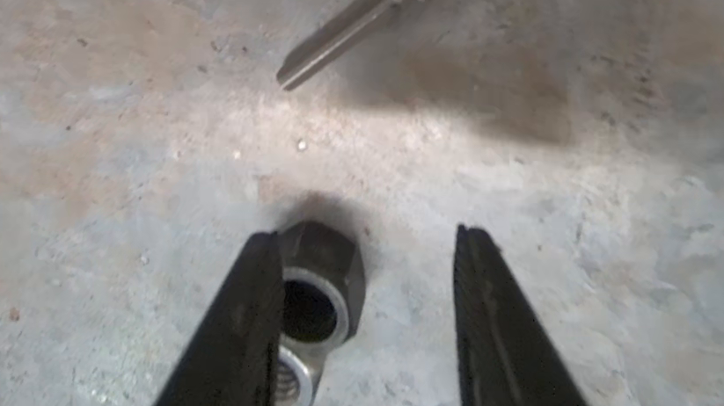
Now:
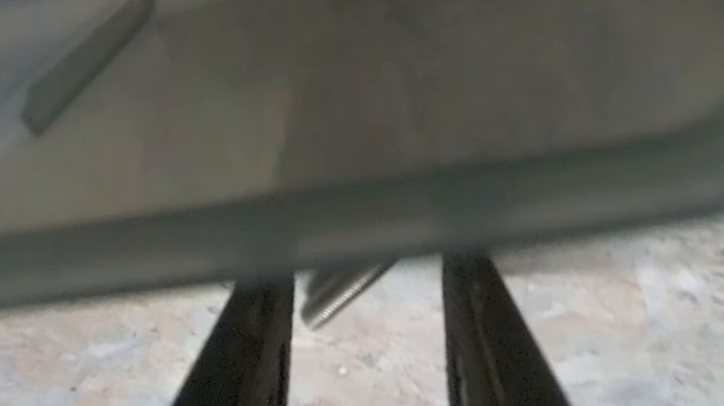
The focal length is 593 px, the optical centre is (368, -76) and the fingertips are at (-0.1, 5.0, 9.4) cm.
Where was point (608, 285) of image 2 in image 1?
[540, 97]
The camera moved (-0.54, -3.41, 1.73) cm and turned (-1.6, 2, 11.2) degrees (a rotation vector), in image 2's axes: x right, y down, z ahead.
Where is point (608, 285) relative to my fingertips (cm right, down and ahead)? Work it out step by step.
Match in image 1: (540, 97)
Lens distortion: small
Corrected for the turn = (540, 97) rotated by (1.6, -2, -11.2) degrees = (545, 44)
Disparity in y = 44 - 285 = -241 px
Pixels from centre = 44 - (-76) = 120 px
Depth = (focal length * move down - pixels from centre * move ahead) / disparity = (593 * (-3.41) - 120 * 1.73) / (-241) = (-2022.13 - 207.6) / (-241) = -2229.73 / (-241) = 9.3 cm
Right of the camera: about 3.8 cm
Down from the camera: about 5.3 cm
From the fingertips = (right, down, depth) - fingertips = (3.8, 5.3, 9.3) - (-0.1, 5.0, 9.4) = (3.9, 0.3, -0.1) cm
Between the fingers? maybe
